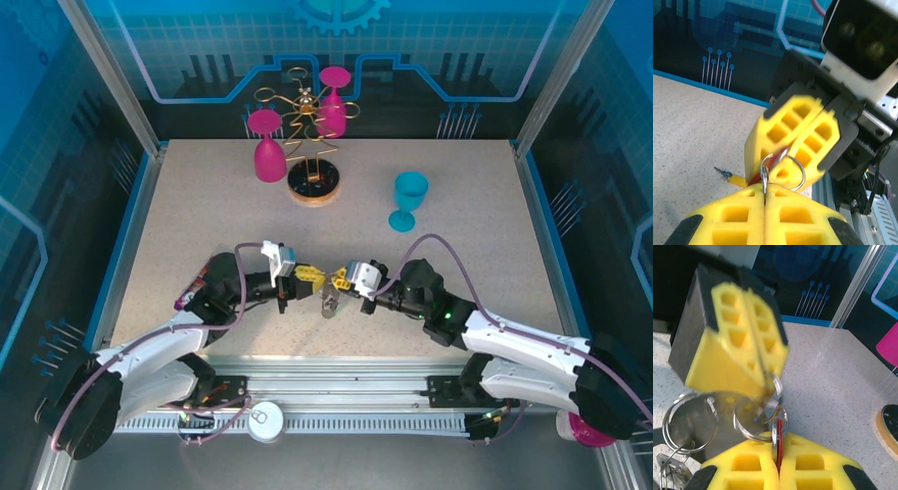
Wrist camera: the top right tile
Question: In 3D, how far are the fingertips from the yellow-orange key @ (734, 179)?
A) 303 mm
B) 110 mm
C) 66 mm
D) 182 mm
Answer: A

